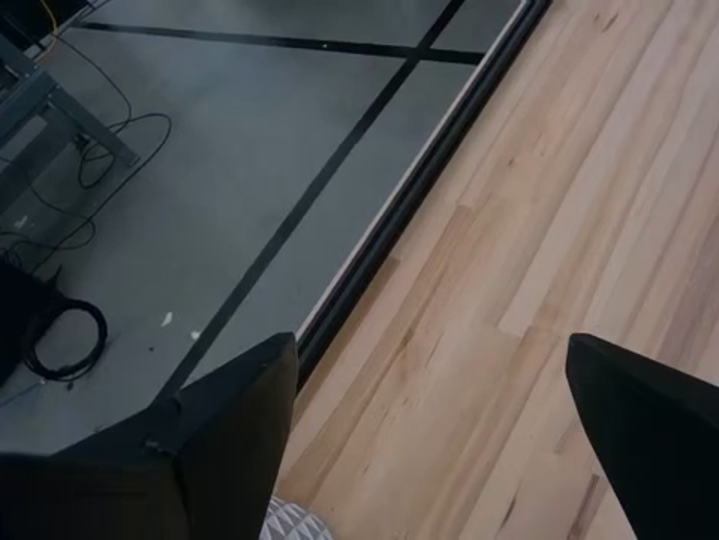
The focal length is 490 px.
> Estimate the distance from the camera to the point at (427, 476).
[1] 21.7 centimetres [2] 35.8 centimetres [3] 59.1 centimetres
2
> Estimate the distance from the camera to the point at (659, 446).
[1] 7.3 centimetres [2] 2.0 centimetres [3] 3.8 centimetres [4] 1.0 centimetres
1
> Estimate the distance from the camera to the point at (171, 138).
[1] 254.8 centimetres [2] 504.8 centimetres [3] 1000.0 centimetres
1
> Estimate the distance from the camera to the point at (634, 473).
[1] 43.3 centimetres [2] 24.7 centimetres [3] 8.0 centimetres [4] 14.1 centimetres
3
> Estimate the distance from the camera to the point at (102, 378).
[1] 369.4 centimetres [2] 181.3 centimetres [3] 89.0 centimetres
2
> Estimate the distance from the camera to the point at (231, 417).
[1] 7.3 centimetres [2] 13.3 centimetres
1
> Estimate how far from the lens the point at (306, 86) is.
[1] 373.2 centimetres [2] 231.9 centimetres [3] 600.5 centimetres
2
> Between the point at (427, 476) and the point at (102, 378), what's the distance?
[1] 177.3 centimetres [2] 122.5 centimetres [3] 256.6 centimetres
1
